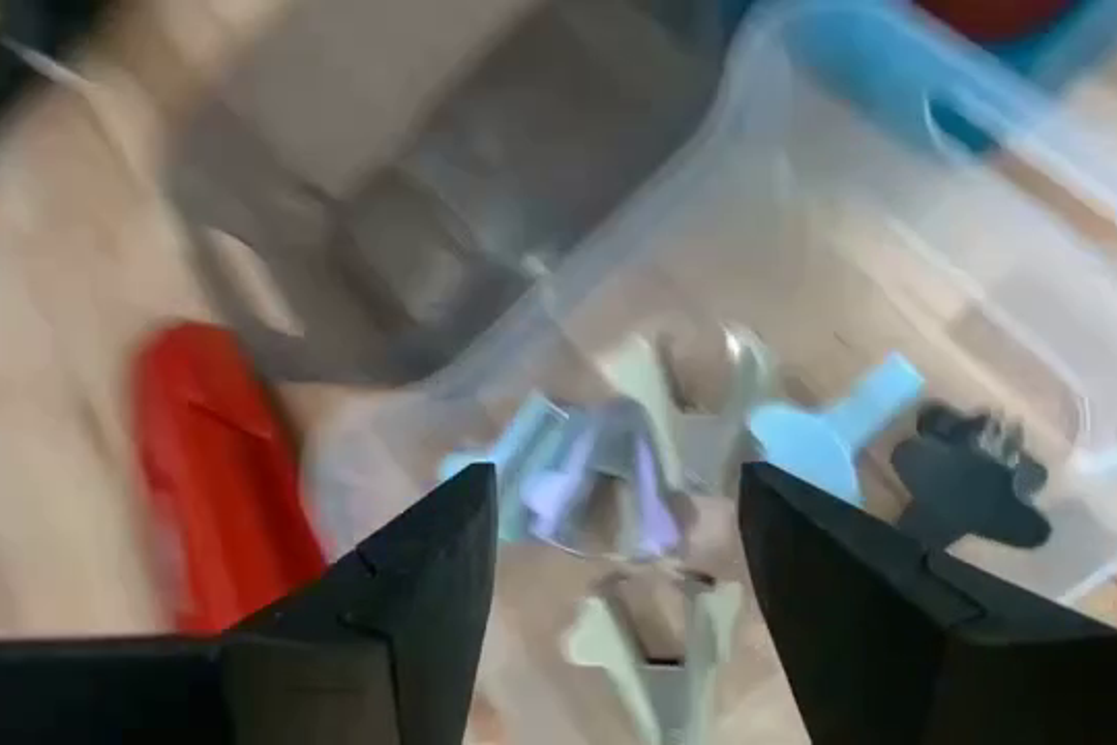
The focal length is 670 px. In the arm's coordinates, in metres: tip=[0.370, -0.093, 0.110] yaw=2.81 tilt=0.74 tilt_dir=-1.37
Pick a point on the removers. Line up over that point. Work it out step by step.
Removers: pixel (656, 487)
Where the gripper would land: (759, 517)
Gap right in the image ≈ -0.028 m
Gap up in the image ≈ 0.008 m
Image right, in the arm's axes = (cos(yaw), sin(yaw)) = (cos(2.81), sin(2.81)) = (-0.946, 0.326)
Image up, in the arm's axes = (-sin(yaw), cos(yaw)) = (-0.326, -0.946)
Move = gap right × image right + gap up × image up = -0.028 × (-0.946, 0.326) + 0.008 × (-0.326, -0.946) = (0.024, -0.017) m
New position = tip + move = (0.370, -0.093) + (0.024, -0.017) = (0.394, -0.110) m
Length of the move = √(0.024² + (-0.017)²) = 0.029 m
Lined up before the move (within 0.02 m)? 0.029 ≥ 0.02, so no
